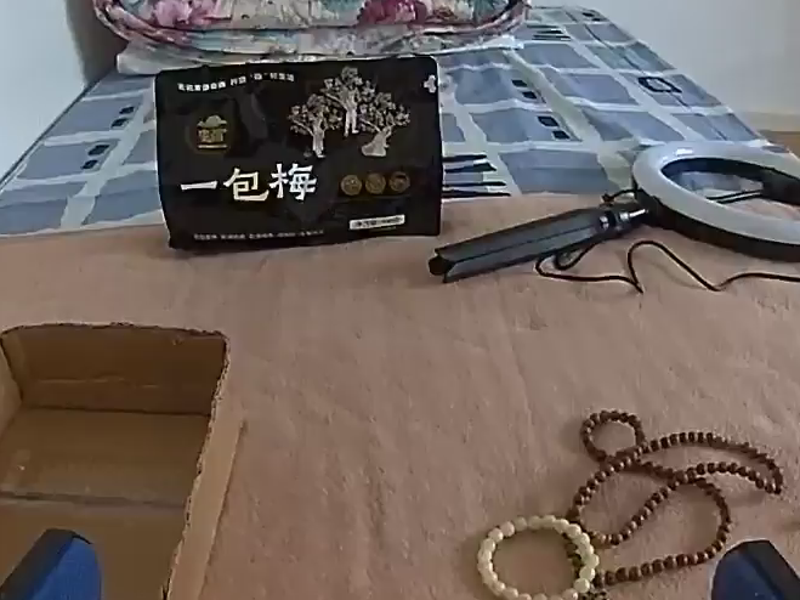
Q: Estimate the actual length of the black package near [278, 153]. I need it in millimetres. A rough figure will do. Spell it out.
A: two hundred thirty-four millimetres
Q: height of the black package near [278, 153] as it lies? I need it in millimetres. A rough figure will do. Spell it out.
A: one hundred forty-two millimetres
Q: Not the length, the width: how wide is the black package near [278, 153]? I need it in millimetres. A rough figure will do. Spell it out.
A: one hundred forty-nine millimetres
